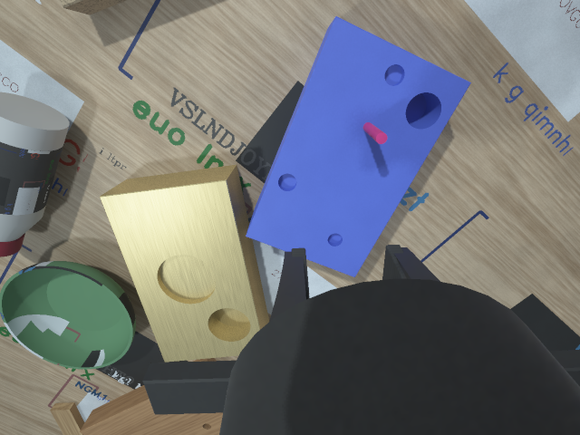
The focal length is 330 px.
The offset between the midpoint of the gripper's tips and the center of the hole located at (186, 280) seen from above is 119 mm.
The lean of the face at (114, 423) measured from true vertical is 90 degrees.
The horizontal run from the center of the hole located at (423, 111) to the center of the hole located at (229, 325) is 197 mm.
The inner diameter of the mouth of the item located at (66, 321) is 101 mm.
